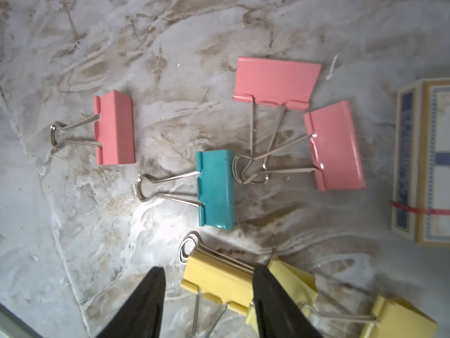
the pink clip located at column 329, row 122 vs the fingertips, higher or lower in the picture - Higher.
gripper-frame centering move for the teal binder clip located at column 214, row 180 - 0.1 inches right, 0.9 inches up.
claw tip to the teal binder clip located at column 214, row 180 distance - 2.2 inches.
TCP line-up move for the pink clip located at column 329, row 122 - 2.9 inches right, 2.3 inches up.
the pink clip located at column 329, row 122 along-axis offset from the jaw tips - 2.3 inches.
